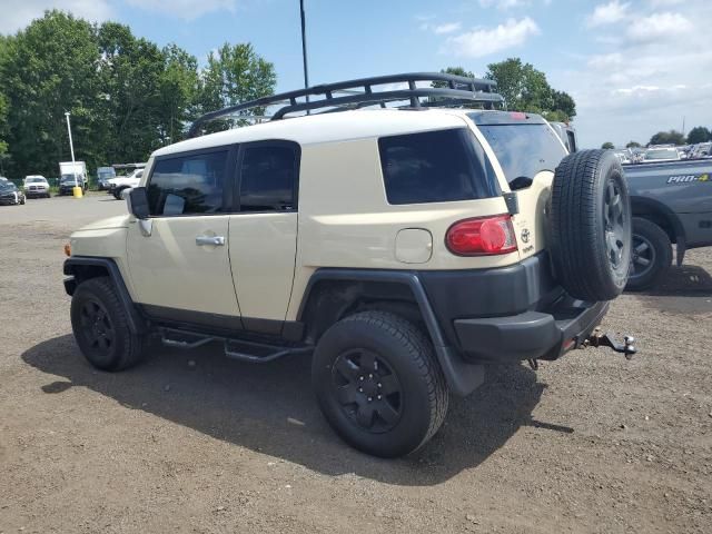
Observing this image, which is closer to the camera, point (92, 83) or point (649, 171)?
point (649, 171)

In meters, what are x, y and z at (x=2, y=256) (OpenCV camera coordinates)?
(-7.53, -0.23, 12.10)

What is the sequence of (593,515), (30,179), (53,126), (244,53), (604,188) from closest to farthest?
(593,515)
(604,188)
(30,179)
(53,126)
(244,53)

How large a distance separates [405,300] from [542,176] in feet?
3.90

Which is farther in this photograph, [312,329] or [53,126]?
[53,126]

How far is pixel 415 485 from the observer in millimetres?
3049

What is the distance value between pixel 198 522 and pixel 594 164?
112 inches

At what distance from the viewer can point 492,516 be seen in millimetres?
2754

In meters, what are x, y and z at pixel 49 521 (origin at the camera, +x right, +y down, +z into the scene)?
(-1.56, 1.30, 2.90)

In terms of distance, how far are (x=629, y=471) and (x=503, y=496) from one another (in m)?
0.75

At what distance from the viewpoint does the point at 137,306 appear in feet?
15.3

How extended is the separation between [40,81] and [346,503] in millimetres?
62967

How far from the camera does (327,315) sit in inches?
143

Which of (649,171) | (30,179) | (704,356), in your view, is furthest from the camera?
(30,179)

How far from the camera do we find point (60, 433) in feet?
12.7

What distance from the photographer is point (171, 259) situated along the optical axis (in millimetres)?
4223

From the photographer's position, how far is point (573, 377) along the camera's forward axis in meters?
4.34

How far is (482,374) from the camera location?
3262 mm

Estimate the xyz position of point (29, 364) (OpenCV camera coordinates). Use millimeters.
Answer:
(-3043, 907, 5289)

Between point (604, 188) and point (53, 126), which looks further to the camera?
point (53, 126)

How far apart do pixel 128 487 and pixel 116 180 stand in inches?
1359

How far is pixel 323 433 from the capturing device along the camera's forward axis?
12.0ft

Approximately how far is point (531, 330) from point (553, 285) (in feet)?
1.83
